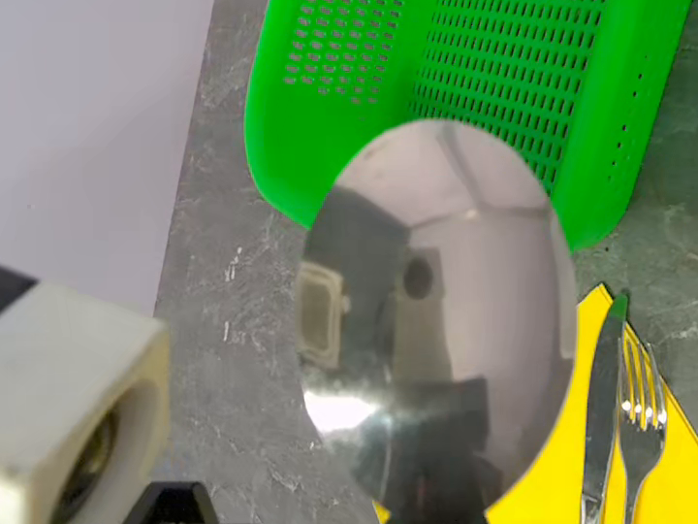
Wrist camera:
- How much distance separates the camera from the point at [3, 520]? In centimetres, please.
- 7.8 centimetres.
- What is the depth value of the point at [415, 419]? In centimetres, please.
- 8.2 centimetres.
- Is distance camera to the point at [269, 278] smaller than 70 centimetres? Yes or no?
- Yes.
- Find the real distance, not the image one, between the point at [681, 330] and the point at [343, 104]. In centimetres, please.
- 25.1 centimetres.
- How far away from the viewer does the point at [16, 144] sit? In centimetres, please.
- 68.1 centimetres.
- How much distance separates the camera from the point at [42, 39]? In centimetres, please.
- 67.6 centimetres.
